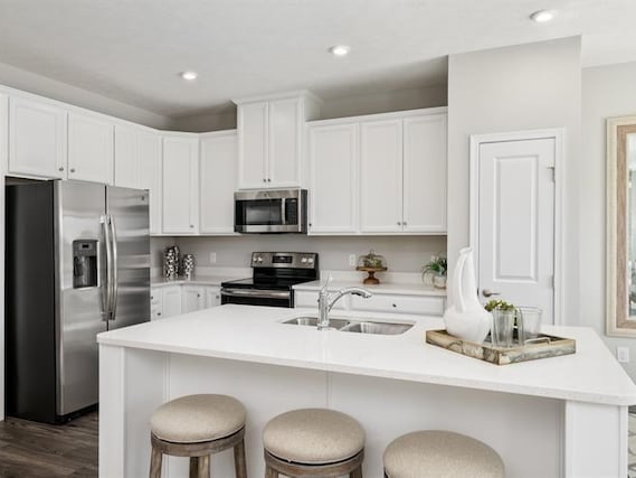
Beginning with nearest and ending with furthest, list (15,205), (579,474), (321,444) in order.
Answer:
1. (579,474)
2. (321,444)
3. (15,205)

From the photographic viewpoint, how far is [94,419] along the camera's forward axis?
340 centimetres

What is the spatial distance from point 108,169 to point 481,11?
318cm

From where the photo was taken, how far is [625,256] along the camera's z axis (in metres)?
3.62

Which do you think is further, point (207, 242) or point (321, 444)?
point (207, 242)

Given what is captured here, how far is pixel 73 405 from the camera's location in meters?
3.35

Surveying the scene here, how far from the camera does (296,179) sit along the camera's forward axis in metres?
4.33

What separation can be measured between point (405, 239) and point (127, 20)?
2.76m

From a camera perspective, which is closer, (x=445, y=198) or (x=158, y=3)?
(x=158, y=3)

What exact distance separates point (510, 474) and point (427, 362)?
538 mm

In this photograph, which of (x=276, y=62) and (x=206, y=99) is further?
(x=206, y=99)

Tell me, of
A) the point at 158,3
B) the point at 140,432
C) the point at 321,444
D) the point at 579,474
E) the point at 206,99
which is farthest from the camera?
the point at 206,99

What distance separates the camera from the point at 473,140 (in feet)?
11.2

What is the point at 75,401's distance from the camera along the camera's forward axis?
3.37 meters

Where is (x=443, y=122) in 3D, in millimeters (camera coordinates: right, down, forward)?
(1008, -935, 3835)

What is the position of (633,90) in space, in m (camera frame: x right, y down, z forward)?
(2.39, -1.13, 3.60)

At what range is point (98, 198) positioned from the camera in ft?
11.7

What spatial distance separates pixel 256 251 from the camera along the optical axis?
5011mm

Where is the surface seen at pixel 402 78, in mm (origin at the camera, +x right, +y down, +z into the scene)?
(716, -1346, 4016)

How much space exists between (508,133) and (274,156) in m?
2.05

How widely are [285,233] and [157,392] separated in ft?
7.58

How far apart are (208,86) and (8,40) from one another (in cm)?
149

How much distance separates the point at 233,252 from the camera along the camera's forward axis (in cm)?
515
